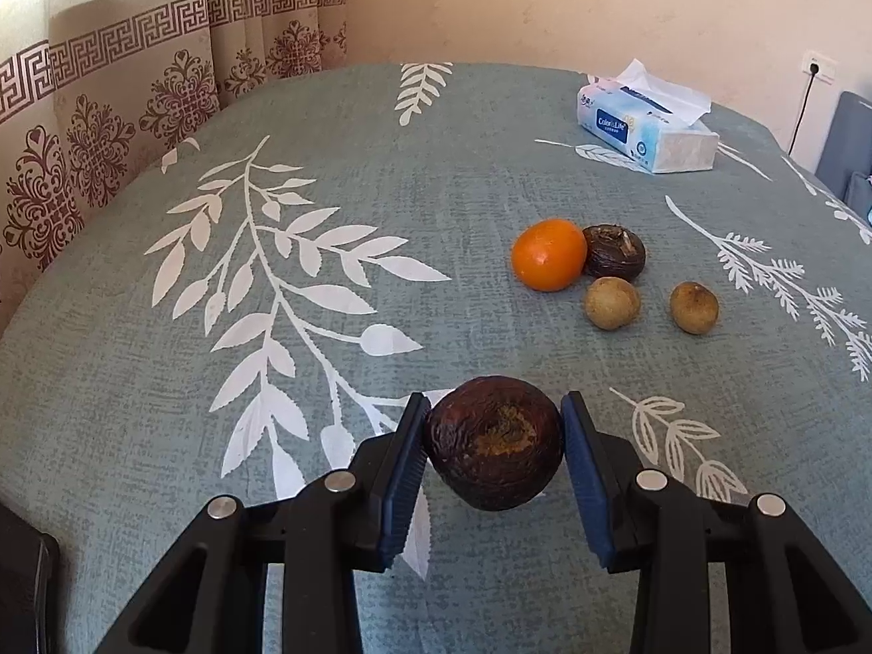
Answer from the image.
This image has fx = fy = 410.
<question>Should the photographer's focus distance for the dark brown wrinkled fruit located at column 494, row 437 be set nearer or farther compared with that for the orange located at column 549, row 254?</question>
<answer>Nearer.</answer>
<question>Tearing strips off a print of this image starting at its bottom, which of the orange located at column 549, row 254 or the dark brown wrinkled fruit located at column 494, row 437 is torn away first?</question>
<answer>The dark brown wrinkled fruit.</answer>
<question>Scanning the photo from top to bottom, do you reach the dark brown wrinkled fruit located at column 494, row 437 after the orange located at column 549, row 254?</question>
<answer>Yes.</answer>
